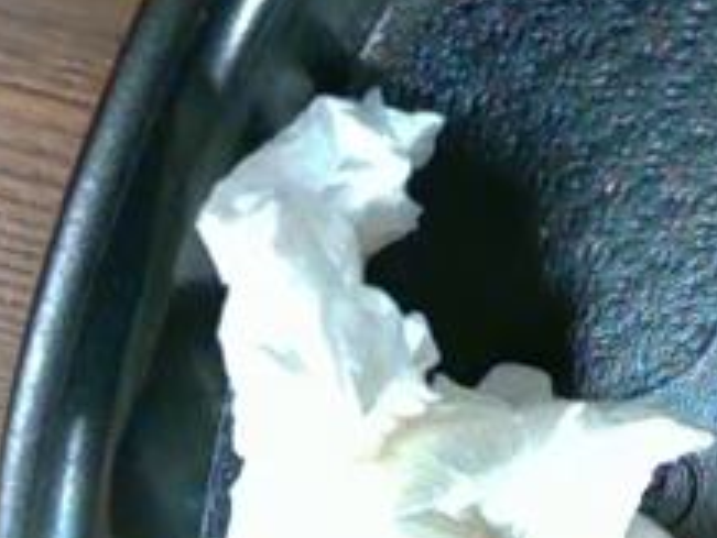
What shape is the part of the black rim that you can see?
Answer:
The visible part of the black rim is a smooth curve.
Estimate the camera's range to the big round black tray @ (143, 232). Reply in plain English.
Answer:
4 inches from the camera.
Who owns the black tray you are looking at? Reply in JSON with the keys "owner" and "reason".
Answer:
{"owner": null, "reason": "A photo can't show who owns the tray."}
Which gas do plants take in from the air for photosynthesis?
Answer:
Carbon dioxide
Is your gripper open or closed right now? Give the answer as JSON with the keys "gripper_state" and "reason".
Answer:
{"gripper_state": "unknown", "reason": "The gripper's fingers can't be clearly seen in this view."}
